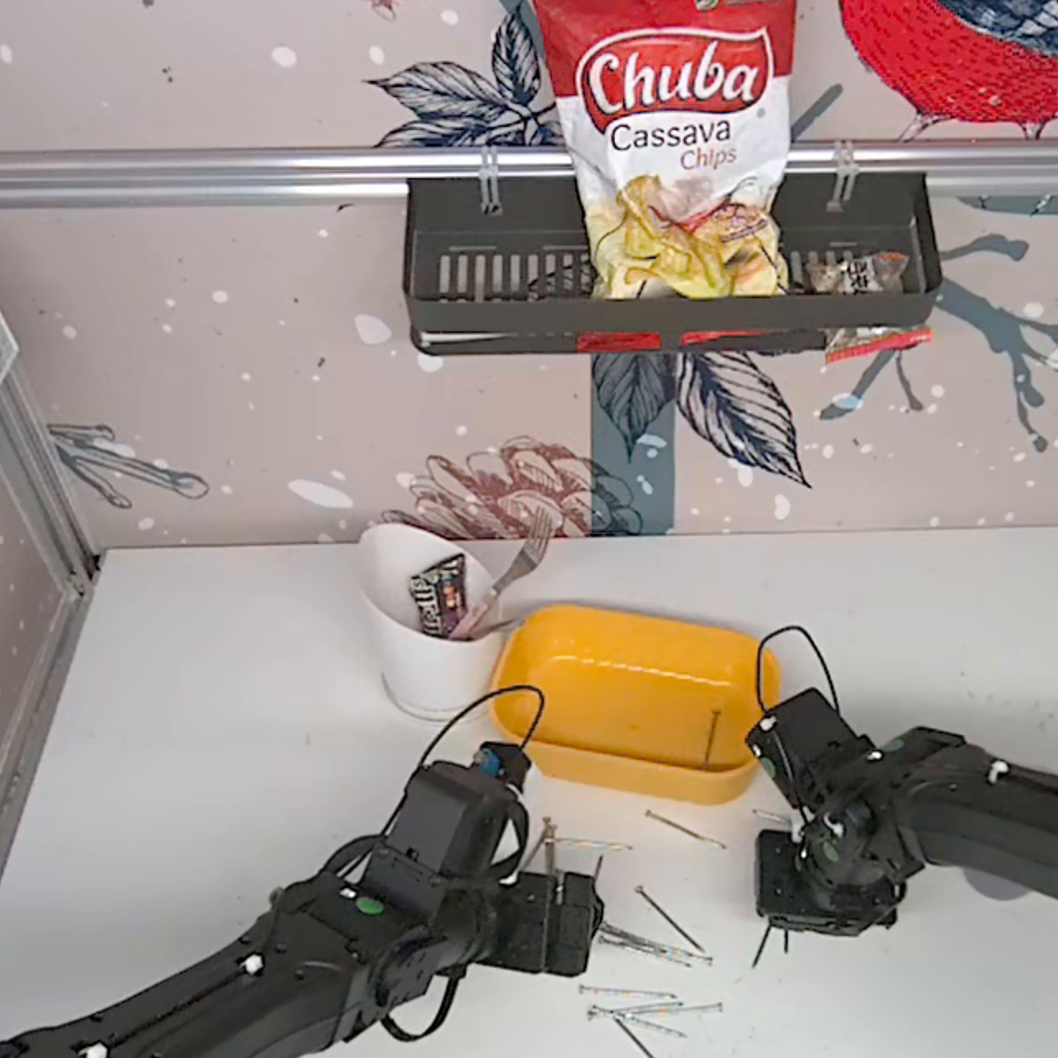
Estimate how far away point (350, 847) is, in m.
0.701
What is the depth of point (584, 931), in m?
0.795
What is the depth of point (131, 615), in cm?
121.8
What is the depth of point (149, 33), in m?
0.886
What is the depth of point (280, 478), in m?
1.234
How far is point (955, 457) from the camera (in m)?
1.229
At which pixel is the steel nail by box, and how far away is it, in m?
(664, 819), 1.034 m
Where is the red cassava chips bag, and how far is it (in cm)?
(673, 76), 81.4 cm
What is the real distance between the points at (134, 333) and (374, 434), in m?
0.238
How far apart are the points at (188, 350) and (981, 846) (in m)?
0.833
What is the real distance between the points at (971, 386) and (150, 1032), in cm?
96.2
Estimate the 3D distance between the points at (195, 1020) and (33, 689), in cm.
77.7
